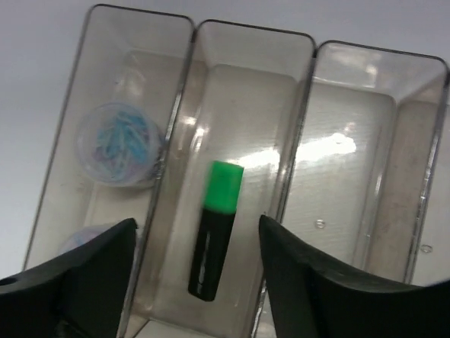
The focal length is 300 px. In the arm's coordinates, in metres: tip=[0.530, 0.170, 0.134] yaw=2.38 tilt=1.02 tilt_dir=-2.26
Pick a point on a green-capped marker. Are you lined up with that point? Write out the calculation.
Green-capped marker: at (216, 229)
Going straight down, the gripper lands at: (215, 225)
Error right in the image ~ 0.001 m
Error up in the image ~ -0.003 m
Image right, in the arm's axes = (cos(yaw), sin(yaw)) = (cos(2.38), sin(2.38)) = (-0.724, 0.690)
Image up, in the arm's axes = (-sin(yaw), cos(yaw)) = (-0.690, -0.724)
Move = error right * image right + error up * image up = 0.001 * (-0.724, 0.690) + (-0.003) * (-0.690, -0.724) = (0.001, 0.003) m
Goal = tip + move = (0.530, 0.170) + (0.001, 0.003) = (0.531, 0.173) m
Distance to move = sqrt(0.001**2 + 0.003**2) = 0.003 m
Lined up (within 0.02 m)? 0.003 < 0.02, so yes
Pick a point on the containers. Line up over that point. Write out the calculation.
Containers: at (311, 48)
Going straight down, the gripper lands at: (215, 225)
Error right in the image ~ 0.068 m
Error up in the image ~ 0.111 m
Image right, in the arm's axes = (cos(yaw), sin(yaw)) = (cos(2.38), sin(2.38)) = (-0.724, 0.690)
Image up, in the arm's axes = (-sin(yaw), cos(yaw)) = (-0.690, -0.724)
Move = error right * image right + error up * image up = 0.068 * (-0.724, 0.690) + 0.111 * (-0.690, -0.724) = (-0.126, -0.033) m
Goal = tip + move = (0.530, 0.170) + (-0.126, -0.033) = (0.404, 0.137) m
Distance to move = sqrt((-0.126)**2 + (-0.033)**2) = 0.130 m
Lined up before the move (within 0.02 m)? 0.130 >= 0.02, so no
